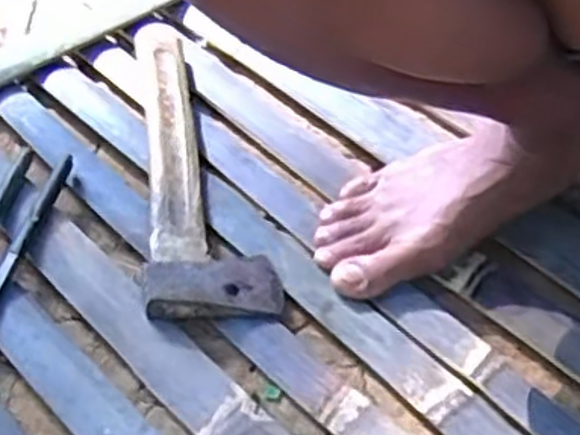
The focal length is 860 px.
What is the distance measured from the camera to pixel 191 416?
19.59 inches

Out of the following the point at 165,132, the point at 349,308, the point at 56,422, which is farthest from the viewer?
the point at 165,132

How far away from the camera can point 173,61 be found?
2.227 feet

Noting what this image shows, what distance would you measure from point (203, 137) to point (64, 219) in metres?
0.13

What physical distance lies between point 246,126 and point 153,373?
0.803ft

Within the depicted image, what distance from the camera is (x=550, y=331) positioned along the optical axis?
1.824ft

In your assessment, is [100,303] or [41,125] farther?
[41,125]

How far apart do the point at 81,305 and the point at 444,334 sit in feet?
0.77

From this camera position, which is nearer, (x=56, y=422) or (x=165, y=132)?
(x=56, y=422)

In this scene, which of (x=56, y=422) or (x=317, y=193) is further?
(x=317, y=193)

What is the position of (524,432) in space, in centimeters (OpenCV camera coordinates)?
(13.7, 12.6, 51.4)

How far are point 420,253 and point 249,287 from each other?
114 millimetres

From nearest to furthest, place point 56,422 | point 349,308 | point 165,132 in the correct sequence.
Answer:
point 56,422, point 349,308, point 165,132

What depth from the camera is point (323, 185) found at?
65.2 cm

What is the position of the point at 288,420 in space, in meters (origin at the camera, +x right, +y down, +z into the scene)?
(-0.001, 0.122, 0.517)

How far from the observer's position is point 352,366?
542mm

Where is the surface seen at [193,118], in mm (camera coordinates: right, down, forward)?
(-74, -75, 650)

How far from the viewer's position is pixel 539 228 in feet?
1.99

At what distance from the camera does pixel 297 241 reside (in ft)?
1.97

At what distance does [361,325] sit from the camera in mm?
554

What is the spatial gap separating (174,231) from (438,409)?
0.20 m

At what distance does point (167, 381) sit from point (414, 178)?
21.6 cm

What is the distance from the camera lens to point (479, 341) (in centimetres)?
55.0
